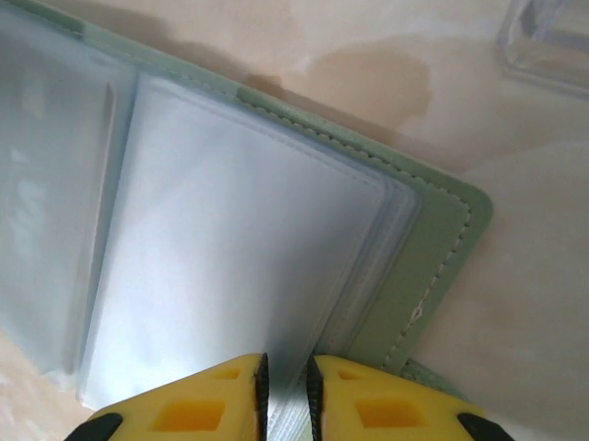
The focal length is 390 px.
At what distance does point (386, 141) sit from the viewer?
0.261ft

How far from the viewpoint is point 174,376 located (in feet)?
0.346

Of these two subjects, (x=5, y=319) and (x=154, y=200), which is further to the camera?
(x=5, y=319)

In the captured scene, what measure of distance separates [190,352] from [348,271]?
49mm

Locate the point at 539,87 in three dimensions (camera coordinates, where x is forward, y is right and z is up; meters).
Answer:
(0.069, 0.043, 0.023)

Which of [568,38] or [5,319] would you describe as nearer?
[568,38]

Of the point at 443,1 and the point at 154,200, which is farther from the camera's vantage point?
the point at 154,200

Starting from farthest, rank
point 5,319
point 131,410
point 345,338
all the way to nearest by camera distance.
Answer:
point 5,319 → point 345,338 → point 131,410

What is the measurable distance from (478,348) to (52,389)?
0.144 metres

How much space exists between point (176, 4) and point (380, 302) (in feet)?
0.267

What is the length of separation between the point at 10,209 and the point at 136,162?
0.054 metres

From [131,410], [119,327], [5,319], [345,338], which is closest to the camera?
[131,410]

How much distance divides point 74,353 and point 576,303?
5.33 inches

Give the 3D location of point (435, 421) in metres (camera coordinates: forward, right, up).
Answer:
(0.061, 0.023, -0.032)

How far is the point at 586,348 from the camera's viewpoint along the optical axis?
7.5 cm

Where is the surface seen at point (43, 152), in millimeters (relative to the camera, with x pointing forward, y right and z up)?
(106, -69, 19)

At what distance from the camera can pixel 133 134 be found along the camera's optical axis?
94 mm

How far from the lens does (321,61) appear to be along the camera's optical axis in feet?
0.265

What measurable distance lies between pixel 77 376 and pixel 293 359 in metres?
0.081

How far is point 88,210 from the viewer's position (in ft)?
0.342

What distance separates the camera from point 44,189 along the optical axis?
109 mm

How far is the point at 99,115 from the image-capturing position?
9.7cm

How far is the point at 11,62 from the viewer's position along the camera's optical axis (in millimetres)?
104
